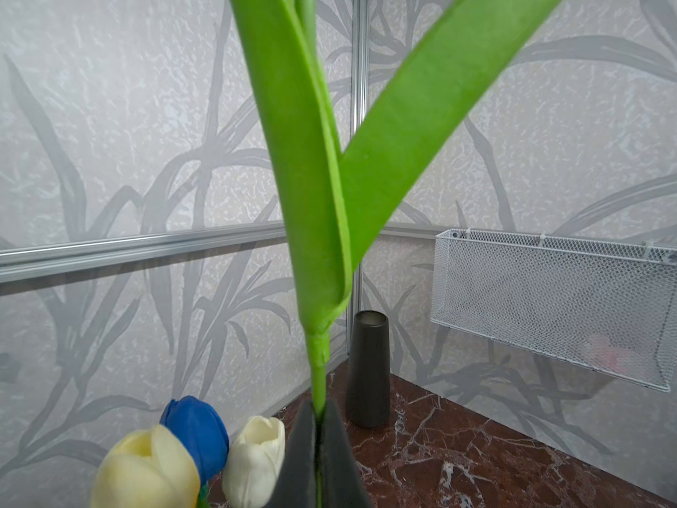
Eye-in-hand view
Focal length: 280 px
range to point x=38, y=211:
32 cm.
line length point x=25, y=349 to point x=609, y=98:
93 cm.
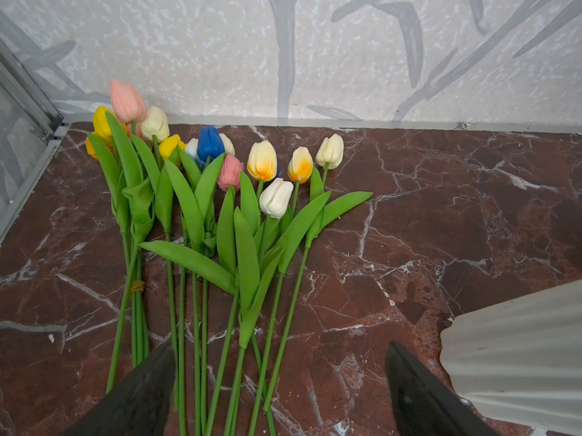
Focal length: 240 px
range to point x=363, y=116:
44 cm.
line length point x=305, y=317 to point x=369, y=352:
7 cm.
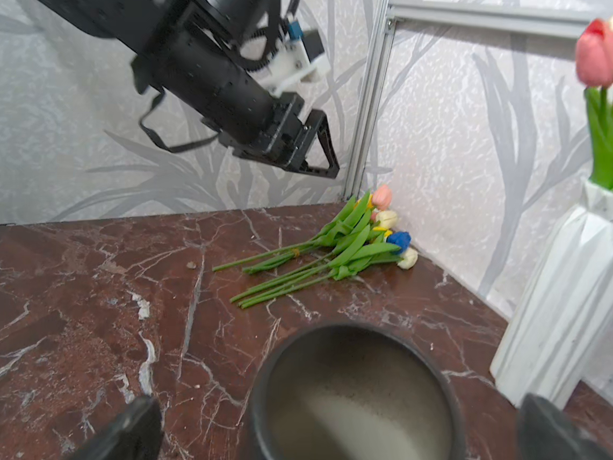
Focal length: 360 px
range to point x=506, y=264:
57 cm.
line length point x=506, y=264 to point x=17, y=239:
72 cm.
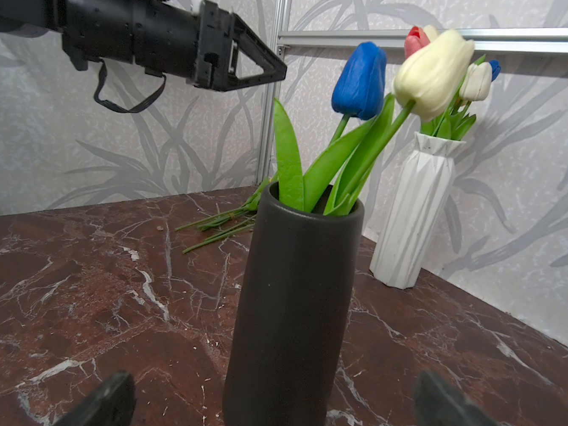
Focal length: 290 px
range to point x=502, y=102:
51 cm.
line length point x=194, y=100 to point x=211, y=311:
56 cm.
